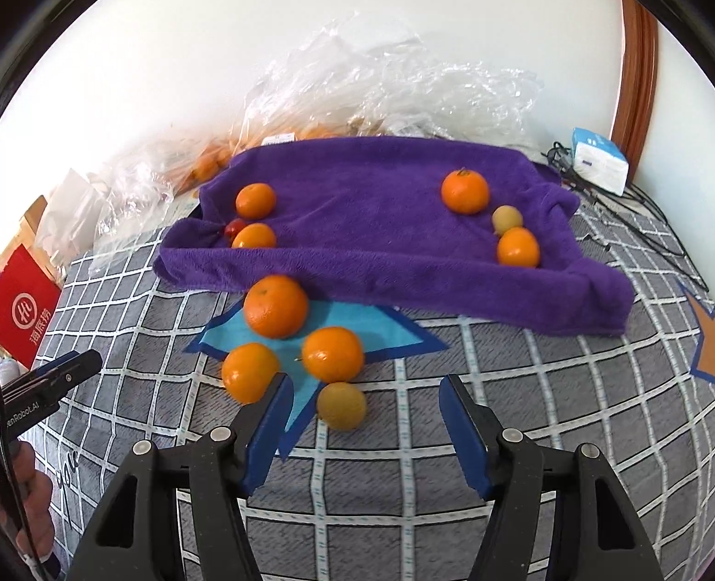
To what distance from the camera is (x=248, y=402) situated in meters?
0.134

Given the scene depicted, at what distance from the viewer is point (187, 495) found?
102mm

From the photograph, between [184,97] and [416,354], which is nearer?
[416,354]

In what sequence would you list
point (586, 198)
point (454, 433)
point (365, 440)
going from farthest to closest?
point (586, 198) → point (365, 440) → point (454, 433)

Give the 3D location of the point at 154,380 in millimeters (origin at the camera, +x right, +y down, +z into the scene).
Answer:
(-146, 62, 158)

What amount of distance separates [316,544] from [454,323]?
0.148 metres

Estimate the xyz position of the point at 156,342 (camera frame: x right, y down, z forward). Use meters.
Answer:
(-0.159, 0.038, 0.182)

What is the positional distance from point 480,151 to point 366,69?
207mm

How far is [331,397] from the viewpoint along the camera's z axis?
12.8 centimetres

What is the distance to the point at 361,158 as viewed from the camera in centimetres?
30.1

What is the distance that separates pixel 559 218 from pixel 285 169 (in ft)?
0.950

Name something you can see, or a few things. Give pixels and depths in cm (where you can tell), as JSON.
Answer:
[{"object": "yellowish fruit", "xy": [507, 219], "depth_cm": 19.5}, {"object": "blue-white box", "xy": [598, 161]}, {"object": "yellow-brown fruit", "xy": [342, 406], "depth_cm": 12.5}, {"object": "purple towel", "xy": [384, 214], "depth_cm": 23.9}, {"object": "small red fruit", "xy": [233, 228], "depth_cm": 22.3}]

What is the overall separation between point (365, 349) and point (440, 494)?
9.2cm

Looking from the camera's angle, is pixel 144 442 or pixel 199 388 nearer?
pixel 144 442

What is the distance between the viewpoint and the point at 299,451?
125 millimetres

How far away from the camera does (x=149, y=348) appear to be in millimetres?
177

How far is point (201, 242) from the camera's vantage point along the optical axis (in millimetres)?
230

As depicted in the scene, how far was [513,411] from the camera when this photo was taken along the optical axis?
125mm
